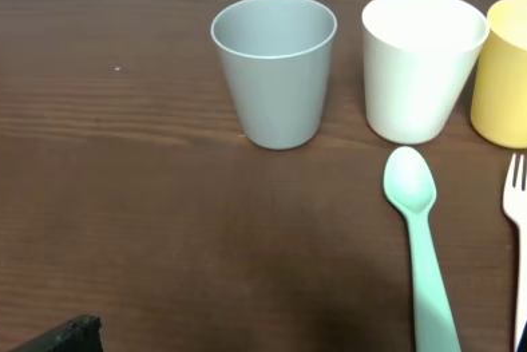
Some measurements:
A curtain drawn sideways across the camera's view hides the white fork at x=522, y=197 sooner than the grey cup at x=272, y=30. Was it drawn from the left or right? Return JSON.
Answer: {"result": "right"}
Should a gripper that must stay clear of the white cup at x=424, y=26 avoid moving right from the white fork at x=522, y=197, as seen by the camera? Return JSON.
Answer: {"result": "no"}
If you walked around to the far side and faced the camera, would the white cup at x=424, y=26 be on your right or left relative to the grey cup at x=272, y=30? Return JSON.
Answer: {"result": "left"}
